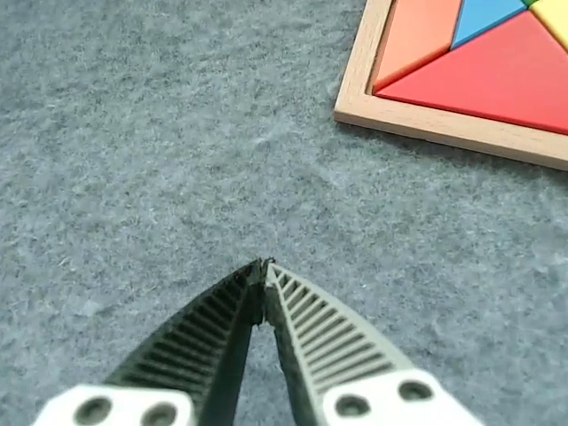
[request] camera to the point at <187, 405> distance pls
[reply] ~7.2 cm
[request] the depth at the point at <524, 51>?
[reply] ~15.2 cm
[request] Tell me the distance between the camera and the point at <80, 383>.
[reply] ~15.3 cm
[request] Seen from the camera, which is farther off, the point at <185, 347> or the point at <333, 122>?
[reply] the point at <333, 122>
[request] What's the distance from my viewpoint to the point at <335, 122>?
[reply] ~16.6 cm
